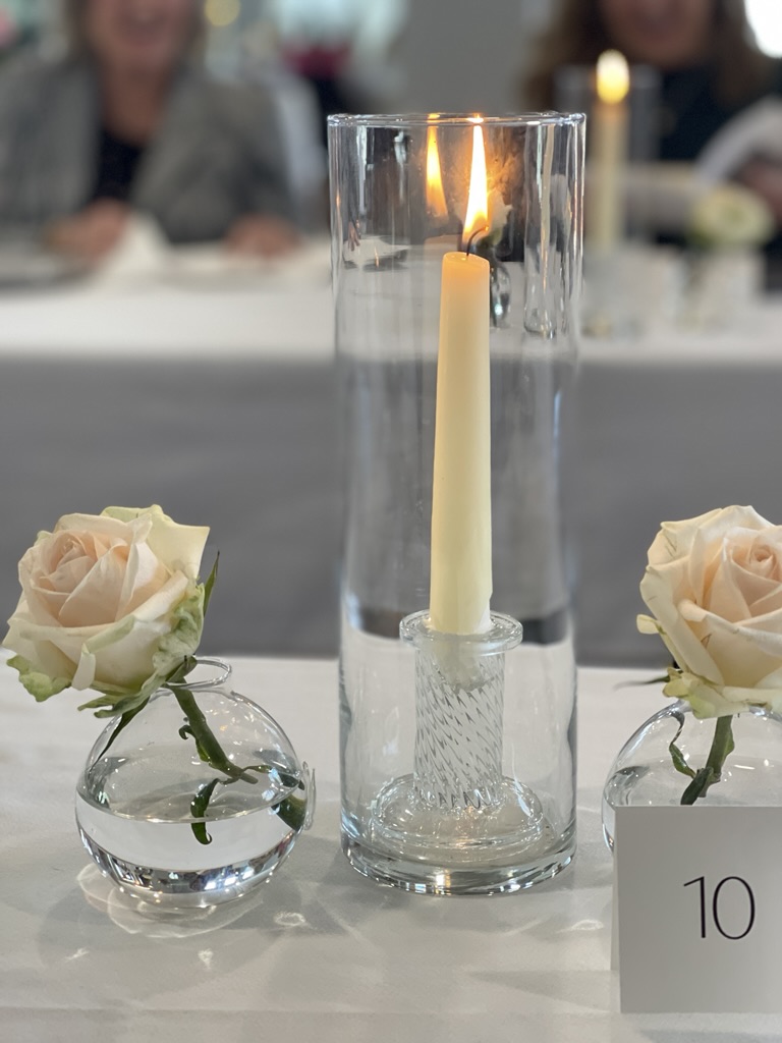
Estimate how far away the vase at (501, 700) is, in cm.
78.2
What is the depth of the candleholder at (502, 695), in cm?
78.2
